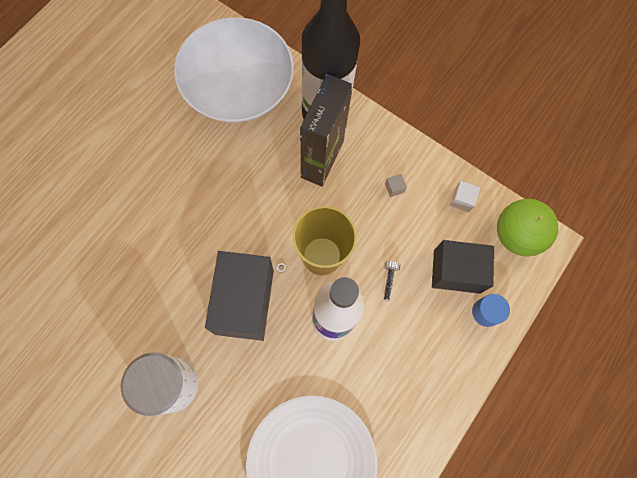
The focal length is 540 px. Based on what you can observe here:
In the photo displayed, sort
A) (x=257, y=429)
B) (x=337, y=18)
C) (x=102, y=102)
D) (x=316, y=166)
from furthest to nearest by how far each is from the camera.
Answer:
(x=102, y=102) → (x=316, y=166) → (x=257, y=429) → (x=337, y=18)

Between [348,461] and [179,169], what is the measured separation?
495mm

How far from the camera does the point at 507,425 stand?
1.419 m

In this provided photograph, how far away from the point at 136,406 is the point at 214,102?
0.479 meters

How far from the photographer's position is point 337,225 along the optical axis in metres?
0.758

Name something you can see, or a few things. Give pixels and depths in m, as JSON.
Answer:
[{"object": "cylinder", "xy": [491, 310], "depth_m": 0.757}, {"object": "cup", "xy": [324, 239], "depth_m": 0.814}, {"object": "cube", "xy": [395, 185], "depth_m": 0.819}, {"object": "block", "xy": [465, 196], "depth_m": 0.809}]

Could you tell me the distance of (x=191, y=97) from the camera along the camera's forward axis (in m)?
0.844

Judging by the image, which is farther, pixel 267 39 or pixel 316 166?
pixel 267 39

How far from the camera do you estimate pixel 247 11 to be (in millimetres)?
1746

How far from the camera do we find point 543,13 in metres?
1.776

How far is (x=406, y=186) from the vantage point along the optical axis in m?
0.819

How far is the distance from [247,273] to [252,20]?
1.374 feet

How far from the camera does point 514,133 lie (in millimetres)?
1654

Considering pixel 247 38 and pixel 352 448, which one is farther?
pixel 247 38

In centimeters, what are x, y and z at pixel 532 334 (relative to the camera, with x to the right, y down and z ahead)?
(58.7, 26.1, 148.7)

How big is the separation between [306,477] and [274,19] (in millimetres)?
1451

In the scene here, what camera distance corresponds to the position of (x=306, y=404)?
73.3cm

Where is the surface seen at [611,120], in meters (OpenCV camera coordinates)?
(0.908, -0.368, 1.676)
